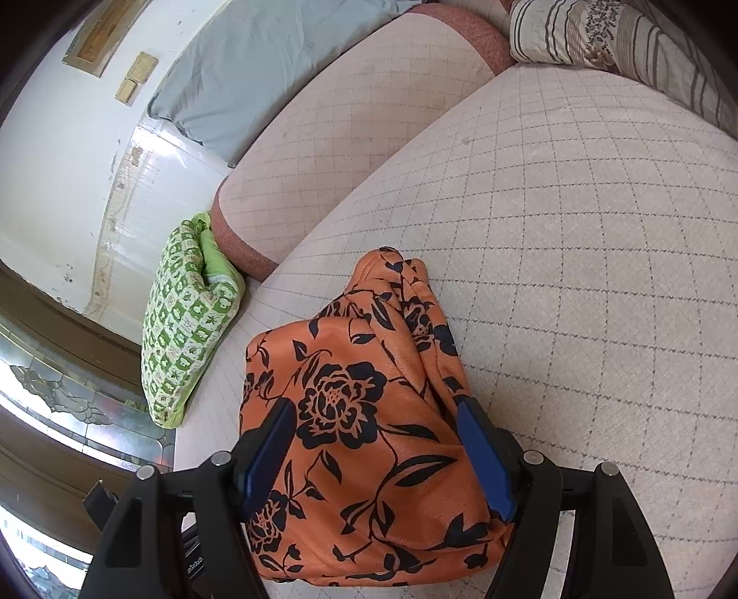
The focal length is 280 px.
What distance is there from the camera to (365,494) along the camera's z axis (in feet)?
0.416

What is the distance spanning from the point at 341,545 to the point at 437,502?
0.219ft

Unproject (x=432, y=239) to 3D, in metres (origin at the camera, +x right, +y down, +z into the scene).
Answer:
(0.057, -0.082, 0.268)

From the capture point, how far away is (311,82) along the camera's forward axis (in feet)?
1.366

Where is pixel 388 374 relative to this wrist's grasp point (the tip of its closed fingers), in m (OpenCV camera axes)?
(0.007, -0.006, 0.039)

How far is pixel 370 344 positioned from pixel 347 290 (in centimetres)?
9.9

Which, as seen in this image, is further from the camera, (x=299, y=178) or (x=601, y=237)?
(x=299, y=178)

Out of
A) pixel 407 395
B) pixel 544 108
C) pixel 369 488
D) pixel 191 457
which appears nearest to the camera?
pixel 369 488

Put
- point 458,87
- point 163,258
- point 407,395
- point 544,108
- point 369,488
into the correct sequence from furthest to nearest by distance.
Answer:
1. point 163,258
2. point 458,87
3. point 544,108
4. point 407,395
5. point 369,488

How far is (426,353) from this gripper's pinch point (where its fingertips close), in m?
0.055

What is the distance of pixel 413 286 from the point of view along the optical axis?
0.220 m

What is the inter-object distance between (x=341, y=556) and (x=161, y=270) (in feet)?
2.436

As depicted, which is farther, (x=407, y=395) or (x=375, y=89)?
(x=375, y=89)

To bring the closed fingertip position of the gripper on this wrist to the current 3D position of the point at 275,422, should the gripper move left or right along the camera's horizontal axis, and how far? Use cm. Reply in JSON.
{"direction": "left", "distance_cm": 3.7}

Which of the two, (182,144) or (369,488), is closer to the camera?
(369,488)

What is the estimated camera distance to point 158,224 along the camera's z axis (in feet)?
2.340

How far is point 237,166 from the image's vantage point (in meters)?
0.523

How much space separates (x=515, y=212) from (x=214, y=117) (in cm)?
66.0

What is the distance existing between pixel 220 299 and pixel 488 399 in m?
0.532

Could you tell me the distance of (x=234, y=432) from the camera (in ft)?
1.276

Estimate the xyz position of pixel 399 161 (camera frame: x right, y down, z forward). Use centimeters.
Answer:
(3.8, -25.5, 39.4)

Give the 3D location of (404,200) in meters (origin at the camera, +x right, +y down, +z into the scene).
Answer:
(0.037, -0.153, 0.329)

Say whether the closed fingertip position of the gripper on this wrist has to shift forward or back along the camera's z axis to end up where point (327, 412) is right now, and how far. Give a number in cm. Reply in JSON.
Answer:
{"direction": "forward", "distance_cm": 5.2}

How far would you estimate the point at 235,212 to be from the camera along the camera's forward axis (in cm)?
52.1

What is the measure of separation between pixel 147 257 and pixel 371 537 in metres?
1.134

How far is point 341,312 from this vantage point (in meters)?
0.216

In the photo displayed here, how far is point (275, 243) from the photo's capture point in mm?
557
